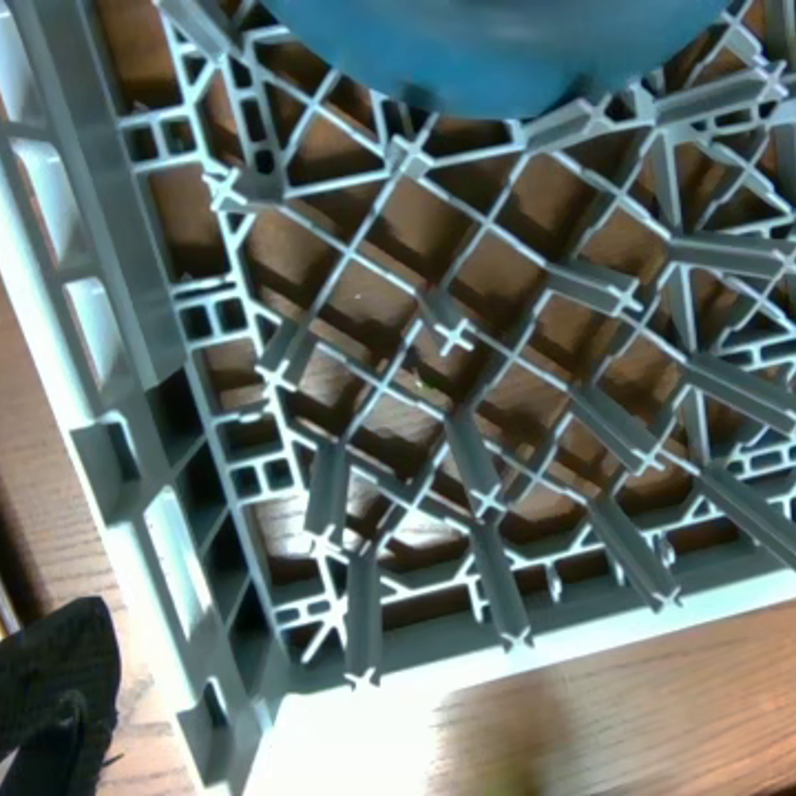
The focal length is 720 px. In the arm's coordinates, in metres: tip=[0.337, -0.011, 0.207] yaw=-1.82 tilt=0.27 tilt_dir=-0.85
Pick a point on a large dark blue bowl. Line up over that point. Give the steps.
Large dark blue bowl: pixel (487, 58)
Spot straight below the gripper: (402, 378)
Error right in the picture ≈ 0.023 m
Error up in the picture ≈ 0.106 m
Picture right, in the arm's axes = (cos(yaw), sin(yaw)) = (cos(-1.82), sin(-1.82)) = (-0.247, -0.969)
Picture up, in the arm's axes = (-sin(yaw), cos(yaw)) = (0.969, -0.247)
Move = error right × picture right + error up × picture up = 0.023 × (-0.247, -0.969) + 0.106 × (0.969, -0.247) = (0.097, -0.048) m
Goal = tip + move = (0.337, -0.011) + (0.097, -0.048) = (0.434, -0.059) m
Distance to move = √(0.097² + (-0.048)²) = 0.108 m
Lined up to begin with (within 0.02 m)? 0.108 ≥ 0.02, so no
